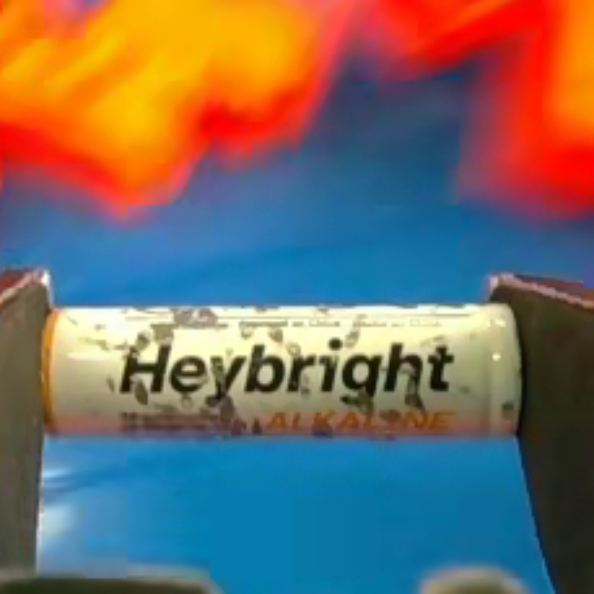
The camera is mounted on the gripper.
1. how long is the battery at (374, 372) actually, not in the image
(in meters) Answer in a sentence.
I make the battery at (374, 372) about 0.046 meters.
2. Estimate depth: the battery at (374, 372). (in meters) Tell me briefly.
Roughly 0.097 meters from the viewpoint.
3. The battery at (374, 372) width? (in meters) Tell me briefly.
0.012 meters, roughly.
